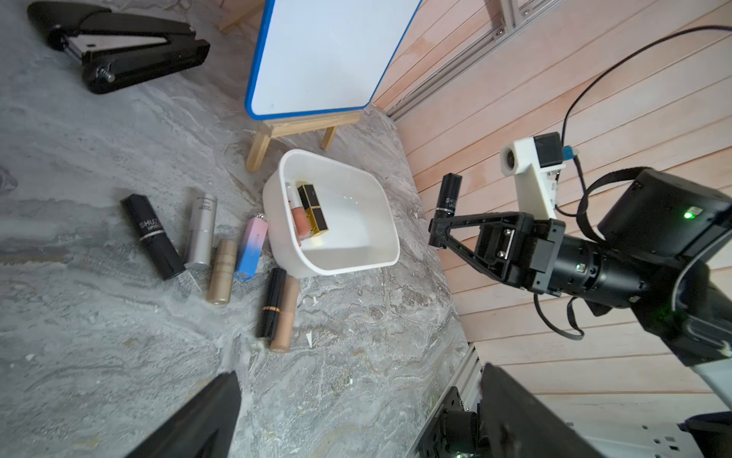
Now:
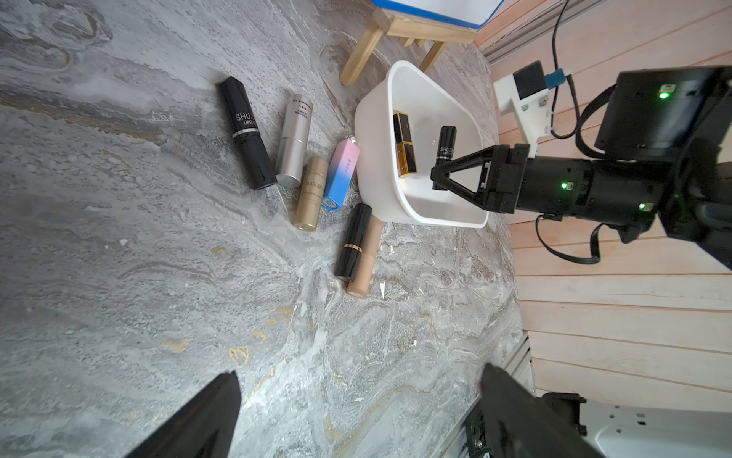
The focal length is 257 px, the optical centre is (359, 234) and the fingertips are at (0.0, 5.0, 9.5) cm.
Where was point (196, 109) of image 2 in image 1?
[103, 225]
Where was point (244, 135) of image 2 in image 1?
[150, 237]
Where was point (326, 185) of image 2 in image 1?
[237, 261]
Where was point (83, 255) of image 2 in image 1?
out of view
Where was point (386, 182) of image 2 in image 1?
[290, 248]
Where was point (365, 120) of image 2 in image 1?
[270, 198]
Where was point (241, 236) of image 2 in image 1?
[155, 324]
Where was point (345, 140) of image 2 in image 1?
[253, 218]
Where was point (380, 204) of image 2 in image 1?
[292, 266]
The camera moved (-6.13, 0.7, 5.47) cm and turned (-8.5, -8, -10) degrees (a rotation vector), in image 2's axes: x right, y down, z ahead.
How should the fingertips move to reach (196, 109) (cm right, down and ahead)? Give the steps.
Same point in image 1: (103, 225)
Lens distortion: small, but non-square pixels can throw off triangulation
Depth ≈ 18.4 cm
Right of the camera ≈ -11.7 cm
Down from the camera ≈ -8.4 cm
Offset = (right, down, depth) - fingertips = (-11.7, -8.4, 18.4) - (0.0, 5.0, 9.5) = (-11.7, -13.4, 8.9) cm
Between the fingers? no
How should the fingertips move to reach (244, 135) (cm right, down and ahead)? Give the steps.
Same point in image 1: (150, 237)
Lens distortion: small
Corrected for the turn = (150, 237) rotated by (8.5, 8, 10) degrees = (206, 170)
Disparity in x = 206 - 244 = -38 px
Pixels from centre = 206 - 359 = -153 px
Depth = (focal length · move right - pixels from centre · move ahead) / disparity = (257 · (-6.13) - (-153) · 5.47) / (-38) = (-1575.41 - (-836.91)) / (-38) = -738.5 / (-38) = 19.4 cm
Right of the camera ≈ -8.7 cm
Down from the camera ≈ -7.0 cm
Offset = (right, down, depth) - fingertips = (-8.7, -7.0, 19.4) - (0.0, 5.0, 9.5) = (-8.7, -12.0, 9.9) cm
Between the fingers? no
